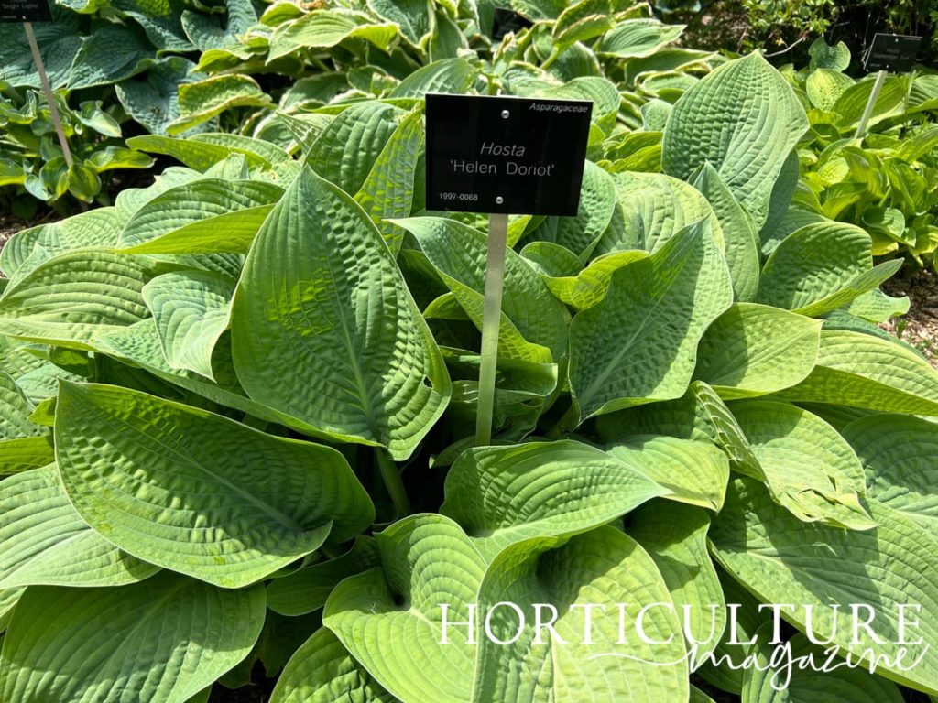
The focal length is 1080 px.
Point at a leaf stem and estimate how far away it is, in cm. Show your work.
Location: (393, 482)
Edges: (380, 449), (405, 515)
Size in pixels = √((405 - 380)² + (515 - 449)²) = 71 px
Actual size ≈ 6.1 cm
Distance = focal length · actual size / size in pixels = 1080 · 6.1 / 71 = 92.8 cm
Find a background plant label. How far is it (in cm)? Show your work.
Location: (506, 154)
Edges: (427, 152), (584, 156)
Size in pixels = √((584 - 427)² + (156 - 152)²) = 157 px
Actual size ≈ 11.3 cm
Distance = focal length · actual size / size in pixels = 1080 · 11.3 / 157 = 77.7 cm
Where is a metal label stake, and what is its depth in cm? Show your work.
Location: (47, 92)
Edges: (27, 22), (70, 167)
Size in pixels = √((70 - 27)² + (167 - 22)²) = 151 px
Actual size ≈ 21.9 cm
Distance = focal length · actual size / size in pixels = 1080 · 21.9 / 151 = 156.6 cm
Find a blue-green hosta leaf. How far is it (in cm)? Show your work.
Location: (190, 491)
Edges: (55, 442), (359, 530)
Size in pixels = √((359 - 55)² + (530 - 442)²) = 316 px
Actual size ≈ 24.2 cm
Distance = focal length · actual size / size in pixels = 1080 · 24.2 / 316 = 82.7 cm
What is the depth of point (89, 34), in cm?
202.9
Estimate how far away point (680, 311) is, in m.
0.946
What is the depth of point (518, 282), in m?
0.926
